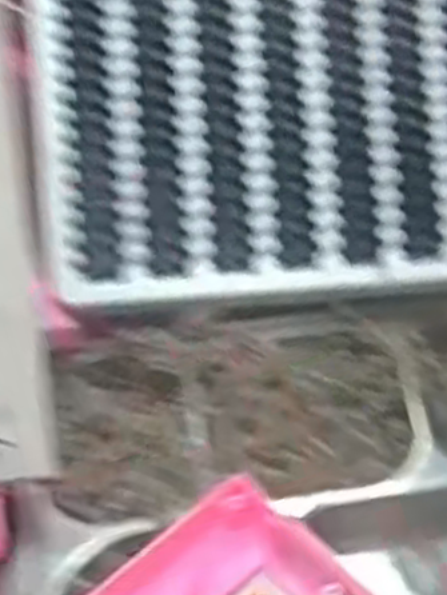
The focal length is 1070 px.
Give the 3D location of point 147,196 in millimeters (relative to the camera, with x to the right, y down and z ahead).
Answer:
(-38, -50, 566)

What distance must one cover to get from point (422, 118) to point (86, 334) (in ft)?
0.69

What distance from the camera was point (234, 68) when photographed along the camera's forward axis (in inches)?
22.78

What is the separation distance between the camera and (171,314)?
0.55m

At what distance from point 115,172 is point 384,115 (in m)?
0.14

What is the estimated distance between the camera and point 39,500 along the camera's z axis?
51.1cm

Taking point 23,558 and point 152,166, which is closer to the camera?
point 23,558

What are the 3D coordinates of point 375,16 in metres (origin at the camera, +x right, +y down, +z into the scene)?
(0.082, -0.148, 0.586)

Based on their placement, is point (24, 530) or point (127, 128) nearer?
point (24, 530)

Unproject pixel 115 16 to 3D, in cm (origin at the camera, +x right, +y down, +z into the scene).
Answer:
(-5.4, -14.3, 58.3)

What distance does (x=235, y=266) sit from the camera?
55.5cm

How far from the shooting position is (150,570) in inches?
11.72

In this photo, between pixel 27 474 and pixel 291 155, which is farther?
pixel 291 155

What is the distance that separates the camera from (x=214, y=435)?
53.2 centimetres

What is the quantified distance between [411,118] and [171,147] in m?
0.13

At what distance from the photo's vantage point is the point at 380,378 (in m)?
0.54

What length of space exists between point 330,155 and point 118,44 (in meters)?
0.12

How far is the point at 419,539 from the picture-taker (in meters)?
0.51

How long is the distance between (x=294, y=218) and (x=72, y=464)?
0.553 feet

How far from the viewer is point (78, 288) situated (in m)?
0.55

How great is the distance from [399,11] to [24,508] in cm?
32.3
